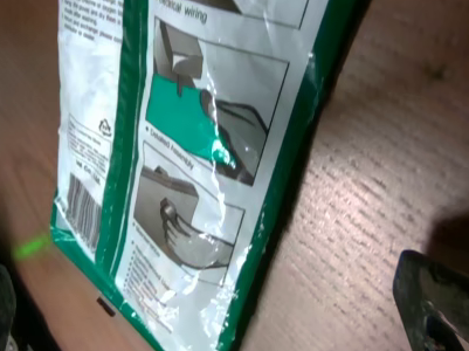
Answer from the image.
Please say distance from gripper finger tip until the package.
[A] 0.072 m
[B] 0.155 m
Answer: [A]
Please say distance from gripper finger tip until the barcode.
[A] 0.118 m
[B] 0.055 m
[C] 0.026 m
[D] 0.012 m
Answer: [A]
